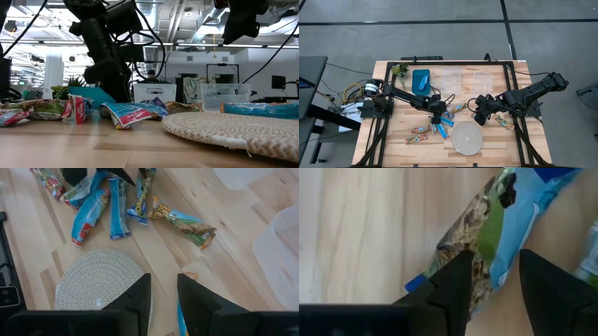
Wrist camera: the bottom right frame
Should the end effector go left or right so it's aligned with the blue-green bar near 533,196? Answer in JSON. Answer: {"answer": "right"}
